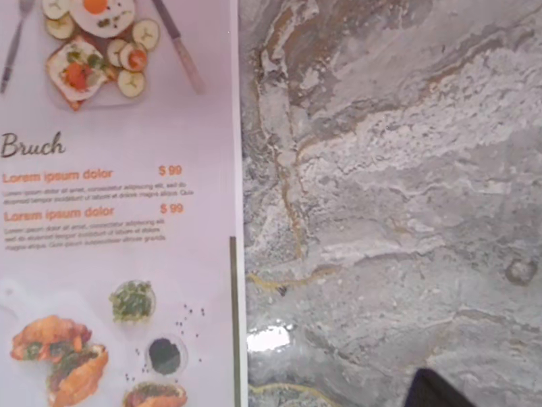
Distance, the spot at pixel (534, 345) to the spot at pixel (157, 246) (cm)? Round it.
roughly 17cm

What's the distance to the spot at pixel (46, 194) from the camera position (cm)? Round it.
roughly 16cm

Is the spot at pixel (157, 246) farther from the camera than the spot at pixel (534, 345), or is it the other way around?
the spot at pixel (534, 345)

Between the spot at pixel (246, 159) and the spot at pixel (508, 197), what's the distance (cm)? Round it.
roughly 11cm

Which is farther from the spot the photo was taken from, the spot at pixel (508, 197) or the spot at pixel (200, 298)?
the spot at pixel (508, 197)

The spot at pixel (485, 88) — depth (cm)? Round it.
roughly 21cm

What depth would a depth sensor at the camera report for the spot at pixel (246, 159) (cm)? Round it.
roughly 18cm

